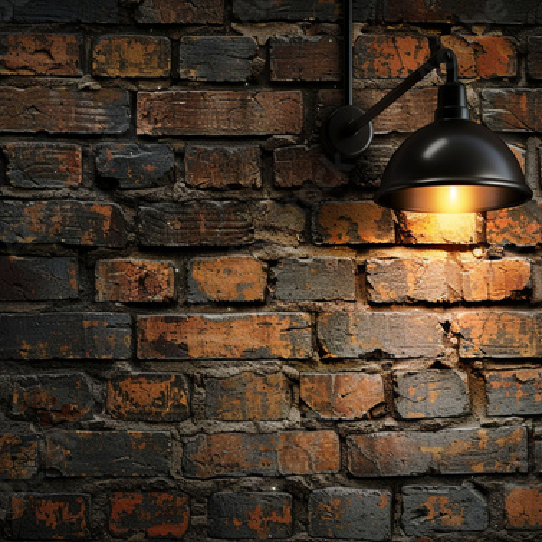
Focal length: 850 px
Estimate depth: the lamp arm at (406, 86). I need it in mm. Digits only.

1038

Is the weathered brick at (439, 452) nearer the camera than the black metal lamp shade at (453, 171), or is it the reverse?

black metal lamp shade

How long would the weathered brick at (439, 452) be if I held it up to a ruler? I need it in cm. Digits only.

24.4

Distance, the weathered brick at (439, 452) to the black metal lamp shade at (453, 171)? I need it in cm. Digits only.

41.7

